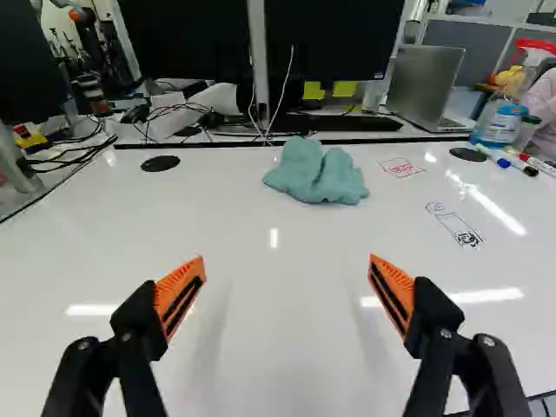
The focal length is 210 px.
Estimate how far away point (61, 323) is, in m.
0.22
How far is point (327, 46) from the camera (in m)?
0.59
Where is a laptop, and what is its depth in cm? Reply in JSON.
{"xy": [426, 69], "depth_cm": 65.8}
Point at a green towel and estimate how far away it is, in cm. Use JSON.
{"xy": [315, 178], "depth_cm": 42.2}
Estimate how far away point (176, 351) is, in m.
0.20
